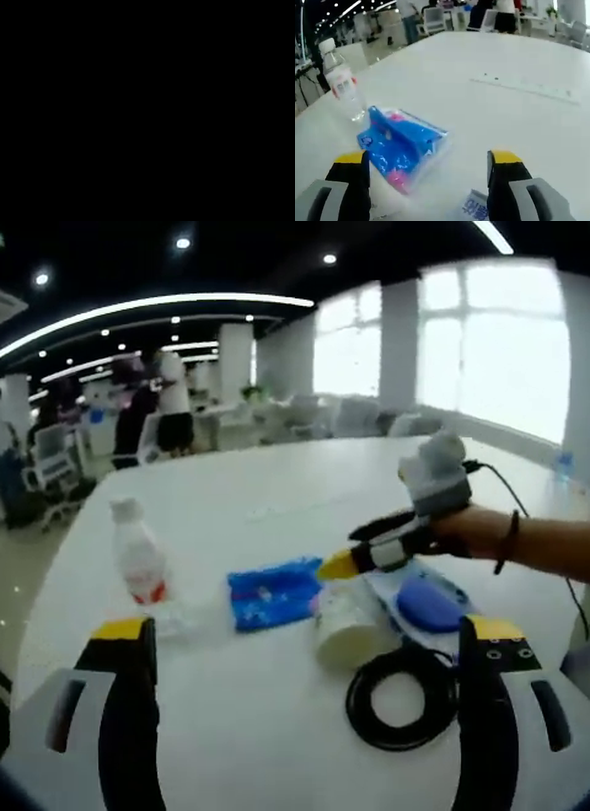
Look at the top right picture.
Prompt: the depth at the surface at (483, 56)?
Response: 43 centimeters

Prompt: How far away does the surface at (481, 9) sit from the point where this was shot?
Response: 161 centimeters

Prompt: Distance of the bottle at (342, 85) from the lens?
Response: 20 centimeters

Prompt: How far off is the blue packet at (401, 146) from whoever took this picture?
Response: 17 centimeters

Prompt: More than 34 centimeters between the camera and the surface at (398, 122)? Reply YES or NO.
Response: NO

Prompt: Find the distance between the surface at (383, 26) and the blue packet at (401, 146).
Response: 501 centimeters

